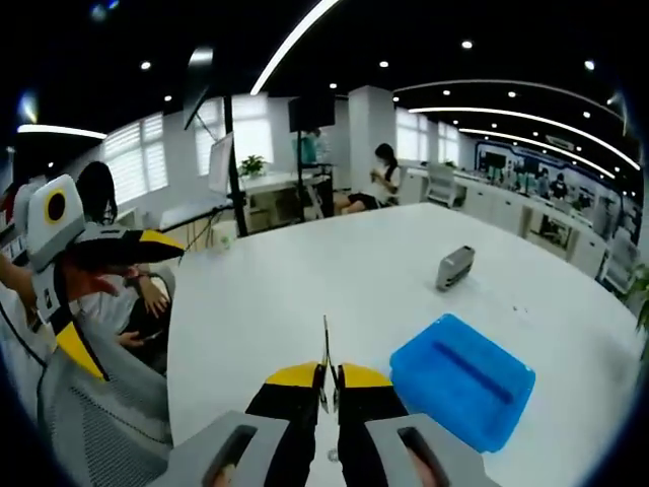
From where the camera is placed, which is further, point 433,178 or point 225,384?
point 433,178

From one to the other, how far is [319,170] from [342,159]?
251.8cm

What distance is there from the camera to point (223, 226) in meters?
0.545

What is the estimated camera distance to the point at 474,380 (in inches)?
7.88

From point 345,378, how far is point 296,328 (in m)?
0.248

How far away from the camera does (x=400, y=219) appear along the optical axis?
2.544 ft

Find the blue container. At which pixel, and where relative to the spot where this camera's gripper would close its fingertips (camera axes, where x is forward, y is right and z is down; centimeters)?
(462, 379), offset (8.1, 17.4, 9.4)

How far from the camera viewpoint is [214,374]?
0.235 metres

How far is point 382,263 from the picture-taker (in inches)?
19.31

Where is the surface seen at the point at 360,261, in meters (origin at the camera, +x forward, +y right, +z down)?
(0.502, 0.079, 0.001)

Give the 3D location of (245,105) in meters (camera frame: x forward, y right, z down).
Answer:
(3.194, -1.602, -3.084)

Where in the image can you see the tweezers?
(327, 354)

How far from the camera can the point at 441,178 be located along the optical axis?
8.023ft

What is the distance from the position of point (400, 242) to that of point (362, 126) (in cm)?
394.8

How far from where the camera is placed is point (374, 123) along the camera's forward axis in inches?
136.11

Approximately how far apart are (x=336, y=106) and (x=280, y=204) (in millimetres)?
3218

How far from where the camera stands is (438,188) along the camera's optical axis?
2537mm

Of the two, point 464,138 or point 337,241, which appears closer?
point 337,241

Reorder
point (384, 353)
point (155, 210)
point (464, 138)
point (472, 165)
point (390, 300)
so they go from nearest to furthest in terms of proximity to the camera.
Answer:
point (384, 353) < point (390, 300) < point (155, 210) < point (464, 138) < point (472, 165)
